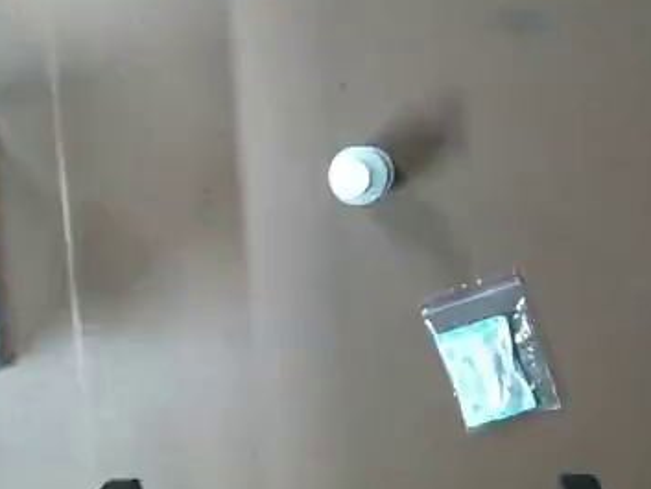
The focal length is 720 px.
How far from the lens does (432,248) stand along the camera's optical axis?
62.1 cm

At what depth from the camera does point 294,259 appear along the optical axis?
2.125 ft

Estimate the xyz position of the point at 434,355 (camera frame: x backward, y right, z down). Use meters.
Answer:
(-0.633, 0.098, 0.099)

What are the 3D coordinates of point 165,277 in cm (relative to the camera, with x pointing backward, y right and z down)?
(-67.5, -14.6, 3.0)

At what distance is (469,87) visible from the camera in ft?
1.961

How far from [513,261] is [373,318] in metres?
0.134

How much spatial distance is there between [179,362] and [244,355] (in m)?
0.063

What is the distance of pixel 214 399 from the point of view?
68.0 centimetres

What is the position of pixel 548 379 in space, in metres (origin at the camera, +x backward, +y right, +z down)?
(-0.613, 0.196, 0.119)

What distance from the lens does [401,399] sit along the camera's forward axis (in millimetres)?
644

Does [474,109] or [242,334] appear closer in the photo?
[474,109]

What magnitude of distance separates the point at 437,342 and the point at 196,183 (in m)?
0.259

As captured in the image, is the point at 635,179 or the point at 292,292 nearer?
the point at 635,179

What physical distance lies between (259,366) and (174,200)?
170 millimetres

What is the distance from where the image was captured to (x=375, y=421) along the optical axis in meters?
0.652

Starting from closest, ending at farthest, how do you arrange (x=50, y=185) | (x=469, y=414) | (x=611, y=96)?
(x=611, y=96), (x=469, y=414), (x=50, y=185)

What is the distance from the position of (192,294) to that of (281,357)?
0.100 meters

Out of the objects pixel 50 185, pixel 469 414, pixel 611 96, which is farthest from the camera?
pixel 50 185

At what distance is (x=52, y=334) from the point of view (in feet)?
2.314

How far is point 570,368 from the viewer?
24.00 inches

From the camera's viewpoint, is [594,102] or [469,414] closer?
[594,102]

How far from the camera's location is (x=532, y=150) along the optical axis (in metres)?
0.593

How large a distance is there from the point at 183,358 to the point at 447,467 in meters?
0.263
